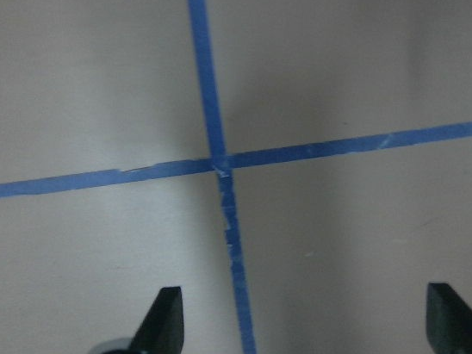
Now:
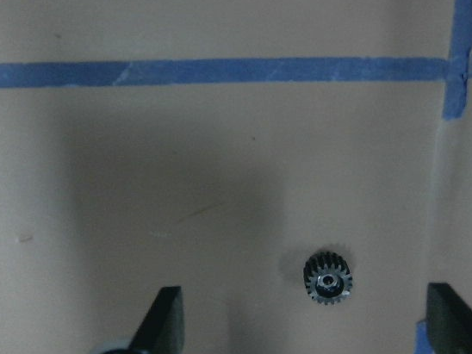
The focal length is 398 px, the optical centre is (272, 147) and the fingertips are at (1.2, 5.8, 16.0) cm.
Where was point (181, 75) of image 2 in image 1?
[422, 138]
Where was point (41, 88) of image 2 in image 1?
[332, 156]
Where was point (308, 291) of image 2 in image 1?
out of view
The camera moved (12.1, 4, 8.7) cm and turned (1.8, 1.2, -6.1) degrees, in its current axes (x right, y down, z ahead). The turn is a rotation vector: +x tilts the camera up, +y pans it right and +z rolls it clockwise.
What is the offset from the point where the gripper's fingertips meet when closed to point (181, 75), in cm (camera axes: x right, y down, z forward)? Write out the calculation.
Same point in image 1: (422, 138)
Lens distortion: small
With the camera's turn undone = (422, 138) rotated by (-1.8, -1.2, 6.1) degrees = (412, 166)
Shift in x = 412 - 181 = 231 px
Pixels from centre = 412 - 272 = 140 px
Depth = (focal length × move right - pixels from centre × move ahead) / shift = (398 × 12.1 - 140 × 8.7) / 231 = (4815.8 - 1218) / 231 = 3597.8 / 231 = 15.6 cm
Right of the camera = (x - centre x) × depth / focal length = (181 - 272) × 15.6 / 398 = -3.6 cm
Down from the camera = (y - centre y) × depth / focal length = (75 - 147) × 15.6 / 398 = -2.8 cm
Offset = (right, down, depth) - fingertips = (-3.6, -2.8, 15.6) - (1.2, 5.8, 16.0) = (-4.8, -8.6, -0.4) cm
Would the fingertips close on that exact spot? no
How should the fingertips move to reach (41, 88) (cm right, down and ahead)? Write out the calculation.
Same point in image 1: (332, 156)
Lens distortion: small
With the camera's turn undone = (332, 156) rotated by (-1.8, -1.2, 6.1) degrees = (322, 174)
Shift in x = 322 - 41 = 281 px
Pixels from centre = 322 - 272 = 50 px
Depth = (focal length × move right - pixels from centre × move ahead) / shift = (398 × 12.1 - 50 × 8.7) / 281 = (4815.8 - 435) / 281 = 4380.8 / 281 = 15.6 cm
Right of the camera = (x - centre x) × depth / focal length = (41 - 272) × 15.6 / 398 = -9.1 cm
Down from the camera = (y - centre y) × depth / focal length = (88 - 147) × 15.6 / 398 = -2.3 cm
Offset = (right, down, depth) - fingertips = (-9.1, -2.3, 15.6) - (1.2, 5.8, 16.0) = (-10.3, -8.1, -0.4) cm
Would the fingertips close on that exact spot? no
